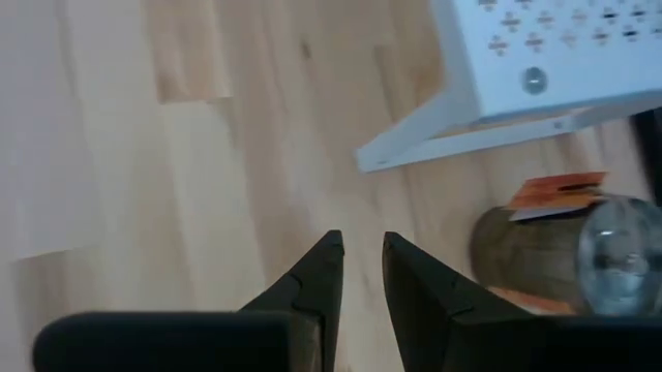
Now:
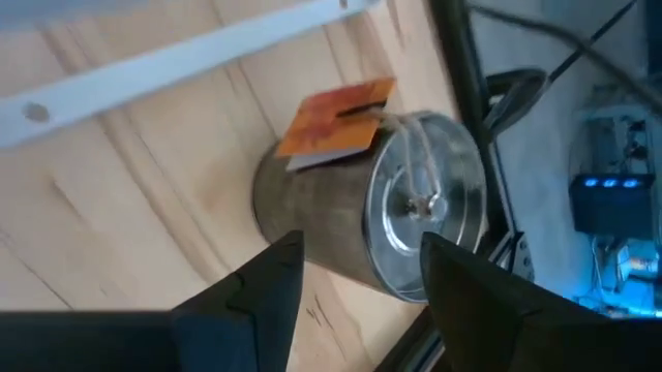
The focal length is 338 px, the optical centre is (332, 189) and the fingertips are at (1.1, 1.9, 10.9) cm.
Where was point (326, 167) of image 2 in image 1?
[546, 220]
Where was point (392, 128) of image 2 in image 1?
[603, 200]
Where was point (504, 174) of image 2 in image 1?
out of view
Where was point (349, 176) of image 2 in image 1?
[565, 226]
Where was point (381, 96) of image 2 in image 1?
[594, 181]
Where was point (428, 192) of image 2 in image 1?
[628, 251]
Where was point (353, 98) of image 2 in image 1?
[571, 181]
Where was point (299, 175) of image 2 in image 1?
[521, 224]
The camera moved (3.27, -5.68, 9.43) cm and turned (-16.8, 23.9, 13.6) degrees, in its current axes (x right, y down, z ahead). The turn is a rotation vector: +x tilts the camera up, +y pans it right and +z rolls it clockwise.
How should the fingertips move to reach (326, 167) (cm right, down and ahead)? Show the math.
Match in image 1: (546, 220)
Lens distortion: small
Without the rotation = (546, 220) rotated by (16.8, -23.9, -13.6) degrees = (376, 92)
Parallax in y = 92 - 167 = -75 px
Pixels from centre = 92 - 189 = -97 px
Depth = (focal length * move down - pixels from centre * move ahead) / parallax = (338 * (-5.68) - (-97) * 9.43) / (-75) = (-1919.84 - (-914.71)) / (-75) = -1005.13 / (-75) = 13.4 cm
Right of the camera = (x - centre x) * depth / focal length = (326 - 332) * 13.4 / 338 = -0.2 cm
Down from the camera = (y - centre y) * depth / focal length = (167 - 189) * 13.4 / 338 = -0.9 cm
Offset = (right, down, depth) - fingertips = (-0.2, -0.9, 13.4) - (1.1, 1.9, 10.9) = (-1.3, -2.8, 2.5) cm
Would closing now pinch that exact spot? no
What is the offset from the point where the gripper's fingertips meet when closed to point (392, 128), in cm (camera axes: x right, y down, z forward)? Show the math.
Match in image 1: (603, 200)
Lens distortion: small
Without the rotation = (603, 200) rotated by (16.8, -23.9, -13.6) degrees = (415, 66)
Parallax in y = 66 - 128 = -62 px
Pixels from centre = 66 - 189 = -123 px
Depth = (focal length * move down - pixels from centre * move ahead) / parallax = (338 * (-5.68) - (-123) * 9.43) / (-62) = (-1919.84 - (-1159.89)) / (-62) = -759.95 / (-62) = 12.3 cm
Right of the camera = (x - centre x) * depth / focal length = (392 - 332) * 12.3 / 338 = 2.2 cm
Down from the camera = (y - centre y) * depth / focal length = (128 - 189) * 12.3 / 338 = -2.2 cm
Offset = (right, down, depth) - fingertips = (2.2, -2.2, 12.3) - (1.1, 1.9, 10.9) = (1.1, -4.1, 1.4) cm
Would closing now pinch that exact spot? no
